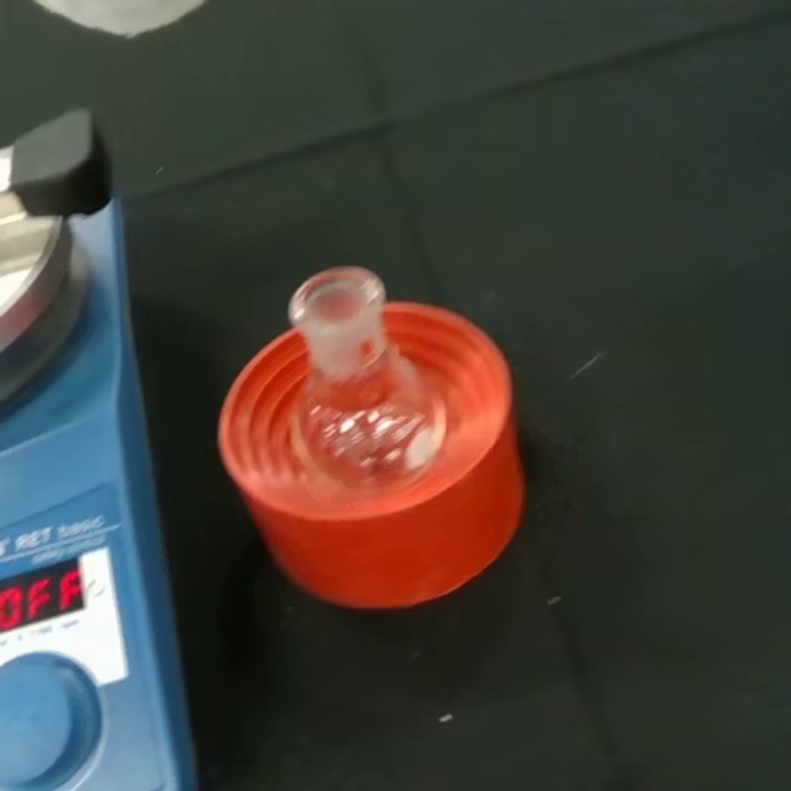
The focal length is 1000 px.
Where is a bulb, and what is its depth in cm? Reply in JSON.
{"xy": [369, 419], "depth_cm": 31.1}
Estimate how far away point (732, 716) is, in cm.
27.7
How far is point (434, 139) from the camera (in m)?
0.50
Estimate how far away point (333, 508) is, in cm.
29.9
